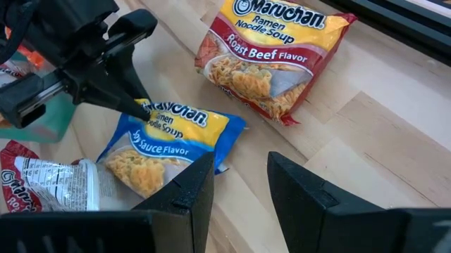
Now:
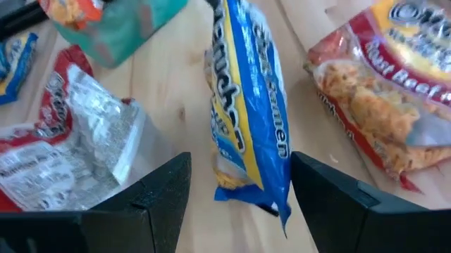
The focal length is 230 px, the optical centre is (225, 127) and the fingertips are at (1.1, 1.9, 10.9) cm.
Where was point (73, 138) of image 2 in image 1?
[46, 210]
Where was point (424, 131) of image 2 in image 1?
[277, 83]
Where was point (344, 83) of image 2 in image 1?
[224, 73]
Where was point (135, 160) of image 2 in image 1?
[101, 201]
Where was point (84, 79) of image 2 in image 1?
[30, 163]
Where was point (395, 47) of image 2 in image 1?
[244, 33]
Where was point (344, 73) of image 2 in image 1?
[221, 65]
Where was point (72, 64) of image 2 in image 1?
[16, 156]
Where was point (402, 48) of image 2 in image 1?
[248, 32]
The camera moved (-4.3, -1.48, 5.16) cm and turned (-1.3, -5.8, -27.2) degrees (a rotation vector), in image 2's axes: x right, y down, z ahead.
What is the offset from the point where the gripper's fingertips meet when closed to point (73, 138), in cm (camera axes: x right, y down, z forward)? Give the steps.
Match in image 1: (46, 210)
Lens distortion: small
Corrected for the turn = (46, 210) rotated by (1.3, 5.8, 27.2) degrees = (66, 120)
Shift in y = 120 - 138 = -18 px
Pixels from centre = 120 - 127 = -7 px
Depth = (focal length · move down - pixels from centre · move ahead) / shift = (230 · (-1.48) - (-7) · 5.16) / (-18) = (-340.4 - (-36.12)) / (-18) = -304.28 / (-18) = 16.9 cm
Right of the camera = (x - centre x) · depth / focal length = (73 - 225) · 16.9 / 230 = -11.2 cm
Down from the camera = (y - centre y) · depth / focal length = (138 - 127) · 16.9 / 230 = 0.8 cm
Offset = (right, down, depth) - fingertips = (-11.2, 0.8, 16.9) - (1.1, 1.9, 10.9) = (-12.3, -1.1, 6.0) cm
Between the fingers? no
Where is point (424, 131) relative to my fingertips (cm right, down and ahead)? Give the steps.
Match in image 1: (277, 83)
Lens distortion: small
Corrected for the turn = (277, 83) rotated by (1.3, 5.8, 27.2) degrees = (318, 112)
Shift in x = 318 - 424 = -106 px
Pixels from centre = 318 - 225 = 93 px
Depth = (focal length · move right - pixels from centre · move ahead) / shift = (230 · (-4.3) - 93 · 5.16) / (-106) = (-989 - 479.88) / (-106) = -1468.88 / (-106) = 13.9 cm
Right of the camera ≈ 12.2 cm
Down from the camera ≈ 0.3 cm
Offset = (right, down, depth) - fingertips = (12.2, 0.3, 13.9) - (1.1, 1.9, 10.9) = (11.1, -1.6, 3.0) cm
Between the fingers? no
